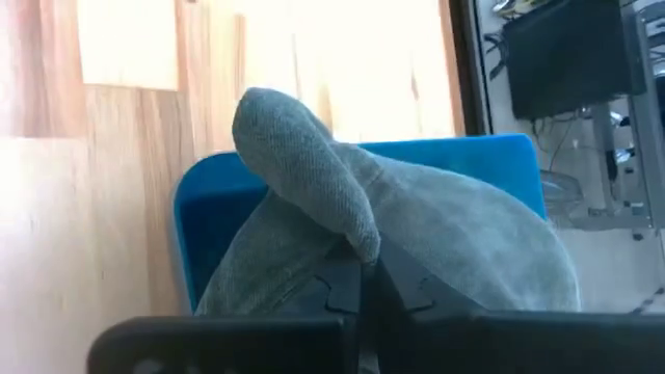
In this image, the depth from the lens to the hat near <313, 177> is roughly 9.4 cm.
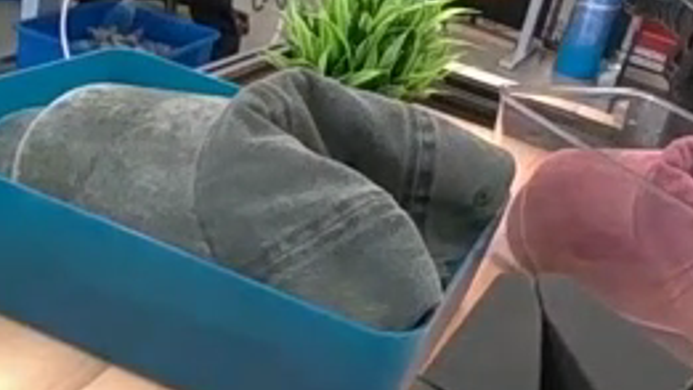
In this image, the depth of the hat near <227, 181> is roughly 36.2 cm.
